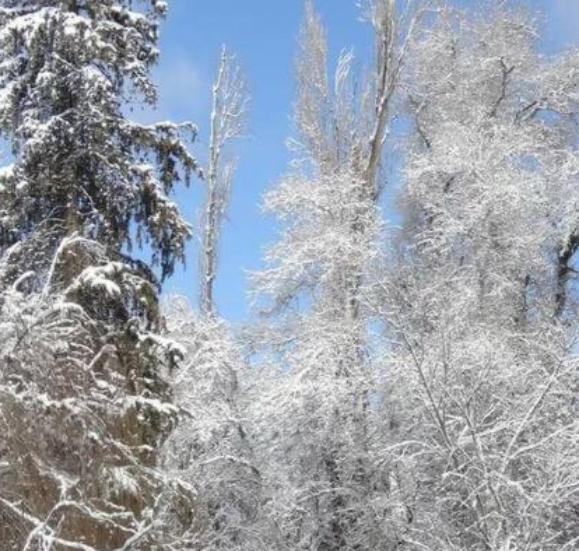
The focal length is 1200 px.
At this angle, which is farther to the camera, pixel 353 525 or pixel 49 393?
pixel 353 525

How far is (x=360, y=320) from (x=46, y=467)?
19421mm

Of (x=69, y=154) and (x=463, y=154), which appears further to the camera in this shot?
(x=463, y=154)

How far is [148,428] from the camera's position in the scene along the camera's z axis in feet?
79.6

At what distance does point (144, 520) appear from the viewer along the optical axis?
23081 millimetres

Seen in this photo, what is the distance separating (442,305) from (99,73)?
53.5 ft

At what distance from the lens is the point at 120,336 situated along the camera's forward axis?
24273mm

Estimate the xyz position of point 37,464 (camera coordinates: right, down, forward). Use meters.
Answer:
(-4.47, 3.36, 21.15)

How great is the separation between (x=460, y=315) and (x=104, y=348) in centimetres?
1689

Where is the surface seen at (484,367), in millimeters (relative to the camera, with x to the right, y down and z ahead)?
(5907, 2771, 36105)

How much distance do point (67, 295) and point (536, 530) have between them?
55.7ft

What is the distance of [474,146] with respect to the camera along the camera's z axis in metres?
38.5

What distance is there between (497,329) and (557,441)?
3951 mm

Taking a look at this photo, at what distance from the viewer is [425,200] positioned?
39722mm

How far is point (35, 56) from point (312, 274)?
17295 millimetres

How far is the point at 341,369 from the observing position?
38.8 meters

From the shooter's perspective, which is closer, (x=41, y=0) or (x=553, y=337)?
(x=41, y=0)

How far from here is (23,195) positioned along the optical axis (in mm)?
24029

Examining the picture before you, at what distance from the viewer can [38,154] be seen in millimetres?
23984

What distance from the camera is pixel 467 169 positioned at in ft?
126

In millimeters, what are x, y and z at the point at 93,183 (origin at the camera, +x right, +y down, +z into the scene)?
(-4069, -1892, 25010)
